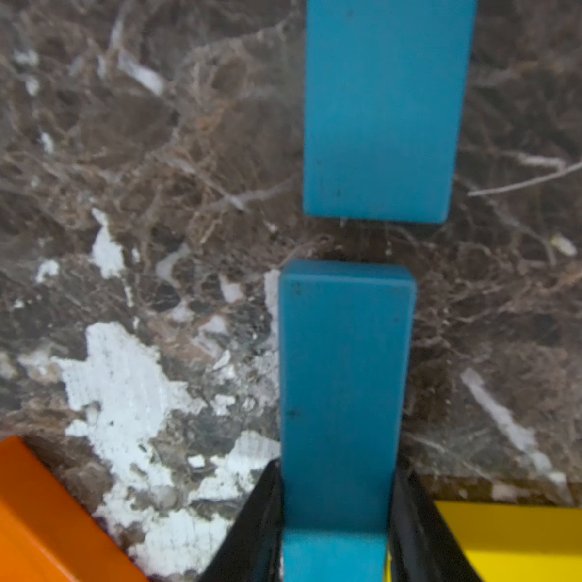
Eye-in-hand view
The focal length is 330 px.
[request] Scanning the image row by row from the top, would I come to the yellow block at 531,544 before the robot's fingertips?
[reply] no
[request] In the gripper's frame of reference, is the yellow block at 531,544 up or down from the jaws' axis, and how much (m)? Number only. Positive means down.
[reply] 0.010
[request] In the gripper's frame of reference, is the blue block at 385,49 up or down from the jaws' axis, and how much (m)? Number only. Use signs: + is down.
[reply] -0.098
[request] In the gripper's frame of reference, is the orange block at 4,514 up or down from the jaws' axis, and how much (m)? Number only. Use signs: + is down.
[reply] 0.010
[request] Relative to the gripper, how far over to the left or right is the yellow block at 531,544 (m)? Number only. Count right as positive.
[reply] 0.053
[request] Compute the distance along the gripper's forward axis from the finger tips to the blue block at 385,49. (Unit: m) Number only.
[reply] 0.006
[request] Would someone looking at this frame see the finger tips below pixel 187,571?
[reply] no
